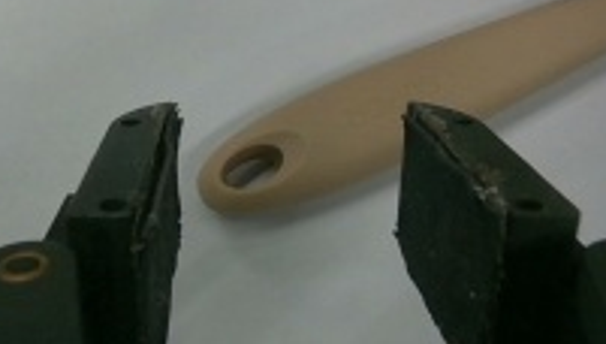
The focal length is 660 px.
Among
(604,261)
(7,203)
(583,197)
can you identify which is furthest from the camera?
(583,197)

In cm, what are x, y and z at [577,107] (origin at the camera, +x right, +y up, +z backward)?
(7.2, 1.8, -17.9)

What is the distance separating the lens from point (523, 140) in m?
0.17

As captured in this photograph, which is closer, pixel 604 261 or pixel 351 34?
pixel 604 261

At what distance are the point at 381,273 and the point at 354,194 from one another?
1.9 centimetres

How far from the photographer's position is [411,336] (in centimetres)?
15.2

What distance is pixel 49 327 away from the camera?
6.0 centimetres

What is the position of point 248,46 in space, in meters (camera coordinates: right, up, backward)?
(-0.014, 0.033, -0.169)

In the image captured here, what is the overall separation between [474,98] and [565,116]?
0.03 m

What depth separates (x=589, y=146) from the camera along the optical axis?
0.576 ft

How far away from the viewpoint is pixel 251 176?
0.513ft

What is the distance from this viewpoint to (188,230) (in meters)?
0.15

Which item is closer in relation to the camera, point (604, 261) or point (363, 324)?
point (604, 261)

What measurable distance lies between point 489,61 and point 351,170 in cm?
4.7

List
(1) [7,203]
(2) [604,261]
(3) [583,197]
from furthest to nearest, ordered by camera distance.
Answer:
(3) [583,197] > (1) [7,203] > (2) [604,261]

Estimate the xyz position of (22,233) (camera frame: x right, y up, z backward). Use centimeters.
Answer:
(-6.4, -1.4, -14.4)

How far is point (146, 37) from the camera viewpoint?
165 mm

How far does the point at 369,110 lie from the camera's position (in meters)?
0.16

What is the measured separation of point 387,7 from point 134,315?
130 millimetres

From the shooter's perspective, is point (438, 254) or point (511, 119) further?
point (511, 119)

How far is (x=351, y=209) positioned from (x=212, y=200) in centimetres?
3.3

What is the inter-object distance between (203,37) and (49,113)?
44mm

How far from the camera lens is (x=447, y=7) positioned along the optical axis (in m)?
0.18
